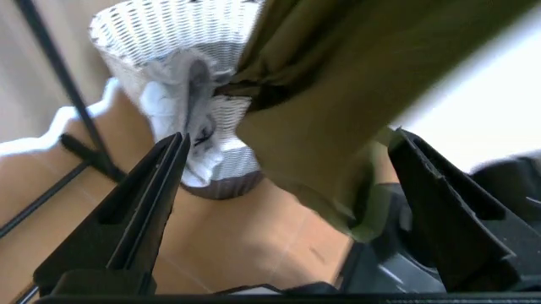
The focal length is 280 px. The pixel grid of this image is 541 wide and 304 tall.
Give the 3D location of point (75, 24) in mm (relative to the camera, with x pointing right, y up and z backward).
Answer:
(-478, 316, -697)

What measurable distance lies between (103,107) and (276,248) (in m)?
0.70

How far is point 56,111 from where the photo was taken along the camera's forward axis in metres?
0.80

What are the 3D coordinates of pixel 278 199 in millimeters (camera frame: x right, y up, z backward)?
(41, -155, -869)

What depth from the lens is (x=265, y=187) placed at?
2.893ft

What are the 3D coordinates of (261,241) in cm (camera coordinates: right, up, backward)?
(-1.1, -26.3, -79.0)

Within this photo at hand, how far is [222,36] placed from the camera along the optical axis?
72.7 cm

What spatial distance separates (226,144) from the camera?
1.788 ft

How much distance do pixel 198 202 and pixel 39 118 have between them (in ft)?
1.62

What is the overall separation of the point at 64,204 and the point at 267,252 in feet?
1.84

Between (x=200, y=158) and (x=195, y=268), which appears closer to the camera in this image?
(x=200, y=158)

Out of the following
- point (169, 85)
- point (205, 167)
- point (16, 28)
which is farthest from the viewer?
point (16, 28)

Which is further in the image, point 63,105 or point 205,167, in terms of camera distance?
point 63,105

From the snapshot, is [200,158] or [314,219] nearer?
[200,158]

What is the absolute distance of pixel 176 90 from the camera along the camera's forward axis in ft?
1.31

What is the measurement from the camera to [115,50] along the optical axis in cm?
56.7

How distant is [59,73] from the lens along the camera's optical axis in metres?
0.48

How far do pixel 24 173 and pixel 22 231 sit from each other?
0.17m

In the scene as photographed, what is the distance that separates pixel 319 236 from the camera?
0.83 meters

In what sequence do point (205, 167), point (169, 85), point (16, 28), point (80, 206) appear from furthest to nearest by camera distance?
point (80, 206) > point (16, 28) > point (205, 167) > point (169, 85)

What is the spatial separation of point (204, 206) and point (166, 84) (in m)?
0.48

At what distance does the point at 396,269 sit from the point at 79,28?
870mm

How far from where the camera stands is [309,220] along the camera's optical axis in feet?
2.80
